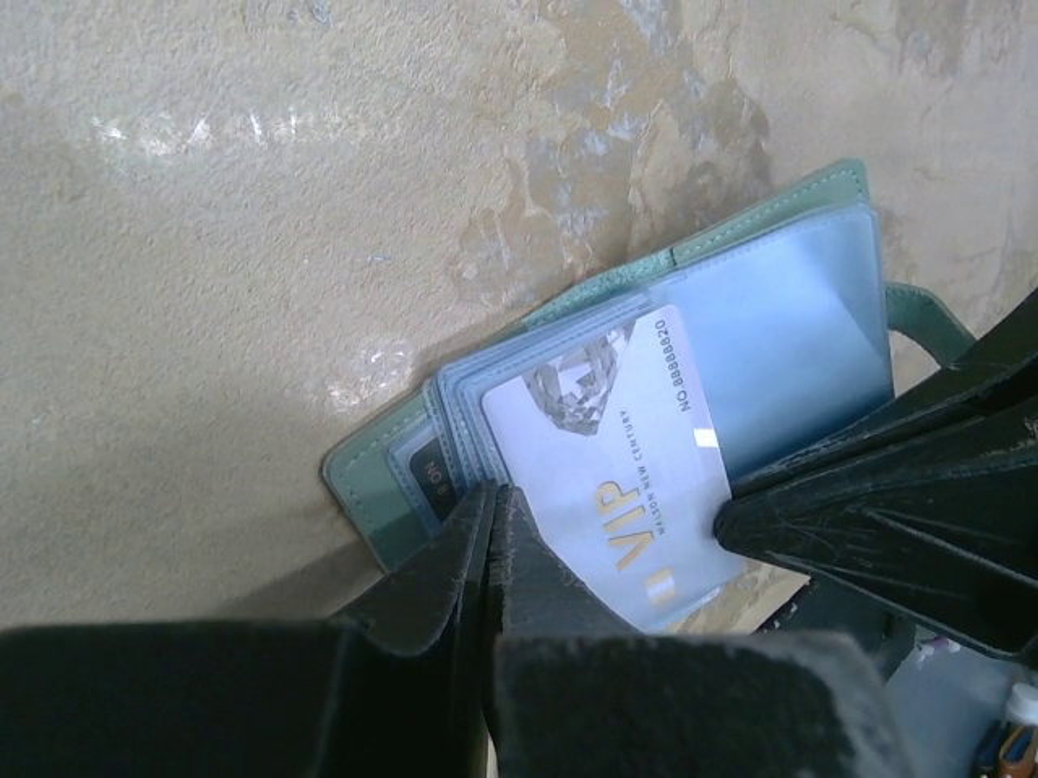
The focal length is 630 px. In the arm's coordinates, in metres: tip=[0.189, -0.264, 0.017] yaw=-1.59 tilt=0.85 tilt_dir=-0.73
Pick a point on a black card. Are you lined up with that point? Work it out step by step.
Black card: pixel (432, 480)
Spot straight below the gripper: (471, 485)
Gap right in the picture: about -0.013 m
Gap up in the picture: about 0.006 m
Picture right, in the arm's axes = (cos(yaw), sin(yaw)) = (cos(-1.59), sin(-1.59)) = (-0.019, -1.000)
Picture up, in the arm's axes = (-sin(yaw), cos(yaw)) = (1.000, -0.019)
Move = gap right * picture right + gap up * picture up = -0.013 * (-0.019, -1.000) + 0.006 * (1.000, -0.019) = (0.006, 0.013) m
Target = tip + move = (0.189, -0.264) + (0.006, 0.013) = (0.195, -0.251) m
Length of the move = sqrt(0.006^2 + 0.013^2) = 0.014 m
Lined up (within 0.02 m)? 0.014 < 0.02, so yes
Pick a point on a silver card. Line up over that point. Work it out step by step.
Silver card: pixel (600, 470)
Spot straight below the gripper: (471, 485)
Gap right in the picture: about 0.031 m
Gap up in the picture: about 0.001 m
Picture right, in the arm's axes = (cos(yaw), sin(yaw)) = (cos(-1.59), sin(-1.59)) = (-0.019, -1.000)
Picture up, in the arm's axes = (-sin(yaw), cos(yaw)) = (1.000, -0.019)
Move = gap right * picture right + gap up * picture up = 0.031 * (-0.019, -1.000) + 0.001 * (1.000, -0.019) = (0.000, -0.031) m
Target = tip + move = (0.189, -0.264) + (0.000, -0.031) = (0.189, -0.295) m
Length of the move = sqrt(0.000^2 + (-0.031)^2) = 0.031 m
Lined up to begin with (within 0.02 m)? 0.031 >= 0.02, so no
